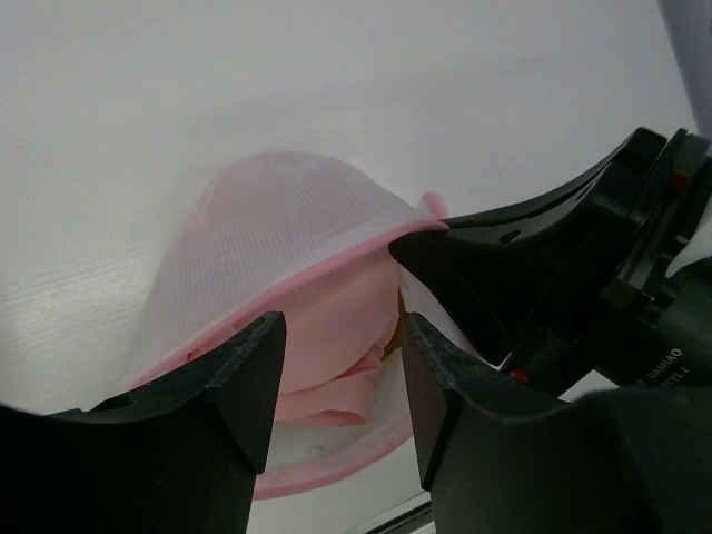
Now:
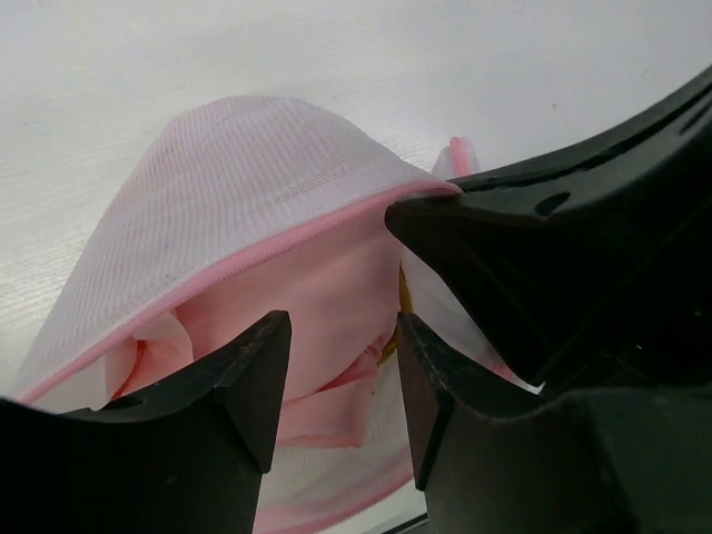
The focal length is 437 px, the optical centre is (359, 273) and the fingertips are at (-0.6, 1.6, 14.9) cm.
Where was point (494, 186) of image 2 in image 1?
[471, 225]
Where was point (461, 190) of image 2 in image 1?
[448, 227]
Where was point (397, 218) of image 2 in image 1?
[400, 247]
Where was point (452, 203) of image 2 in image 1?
[442, 236]
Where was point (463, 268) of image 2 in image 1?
[446, 282]
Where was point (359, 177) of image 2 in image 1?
[379, 218]
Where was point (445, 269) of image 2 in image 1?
[433, 283]
